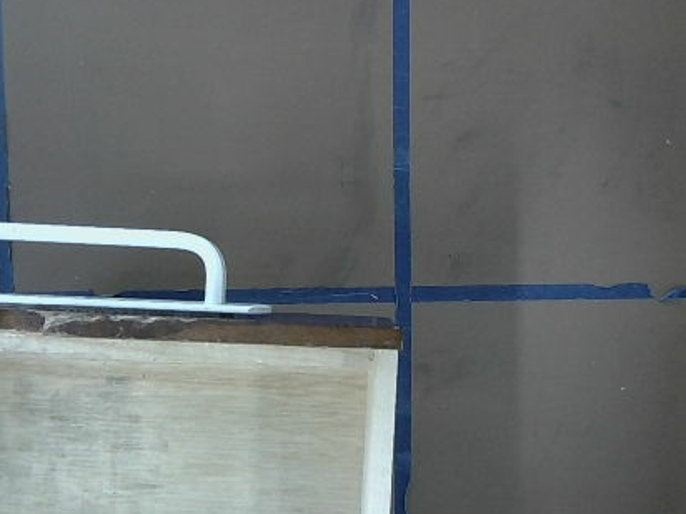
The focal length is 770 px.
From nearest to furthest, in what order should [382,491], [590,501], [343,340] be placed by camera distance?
[343,340], [382,491], [590,501]

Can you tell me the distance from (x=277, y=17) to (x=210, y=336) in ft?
0.785

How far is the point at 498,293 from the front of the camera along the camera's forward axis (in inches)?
18.86

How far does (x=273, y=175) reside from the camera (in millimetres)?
472

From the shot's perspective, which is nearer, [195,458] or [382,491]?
[382,491]

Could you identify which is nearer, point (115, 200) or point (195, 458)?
point (195, 458)

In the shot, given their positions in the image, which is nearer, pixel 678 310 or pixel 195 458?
pixel 195 458

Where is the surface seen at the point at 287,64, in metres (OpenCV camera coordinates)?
(-0.034, -0.117, 0.465)

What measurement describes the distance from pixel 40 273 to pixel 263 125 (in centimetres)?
16.6

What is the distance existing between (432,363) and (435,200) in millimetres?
102

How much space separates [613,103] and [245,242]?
24.1cm

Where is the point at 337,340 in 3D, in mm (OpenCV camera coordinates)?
(-2, 32, 300)

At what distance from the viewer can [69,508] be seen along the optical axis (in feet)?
1.209

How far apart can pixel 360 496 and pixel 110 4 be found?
31.8 cm

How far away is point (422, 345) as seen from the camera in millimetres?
482

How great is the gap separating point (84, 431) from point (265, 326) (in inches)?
4.99

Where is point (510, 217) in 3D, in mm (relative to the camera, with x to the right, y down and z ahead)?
(103, -25, 474)

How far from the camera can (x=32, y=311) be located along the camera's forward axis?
308 mm

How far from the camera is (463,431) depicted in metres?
0.488

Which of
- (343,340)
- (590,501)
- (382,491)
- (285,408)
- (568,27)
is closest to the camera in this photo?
(343,340)

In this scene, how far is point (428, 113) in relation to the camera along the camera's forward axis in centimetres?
46.8

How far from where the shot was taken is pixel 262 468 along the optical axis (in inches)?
14.42

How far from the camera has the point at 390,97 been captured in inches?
18.38
